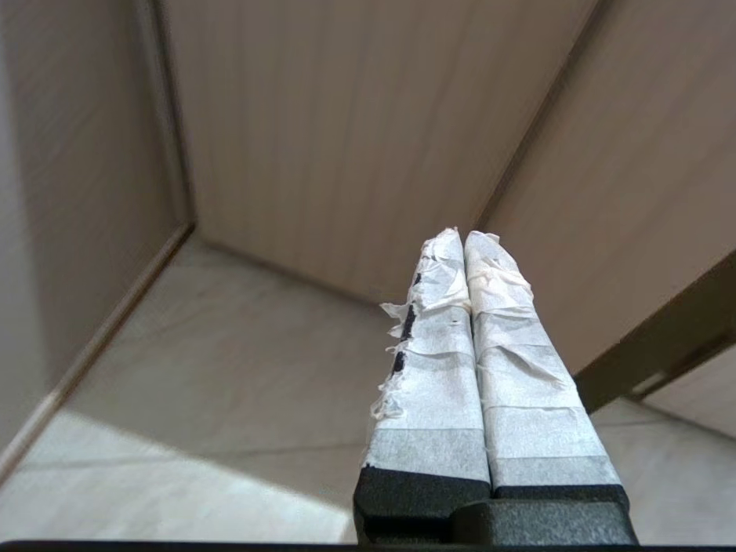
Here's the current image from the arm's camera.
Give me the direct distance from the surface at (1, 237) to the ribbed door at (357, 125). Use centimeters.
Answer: 38.5 centimetres
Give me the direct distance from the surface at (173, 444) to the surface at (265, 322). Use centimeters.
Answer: 23.9 centimetres
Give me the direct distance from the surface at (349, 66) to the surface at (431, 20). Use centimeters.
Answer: 10.6 centimetres
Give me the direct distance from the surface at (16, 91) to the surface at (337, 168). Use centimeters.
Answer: 33.1 centimetres
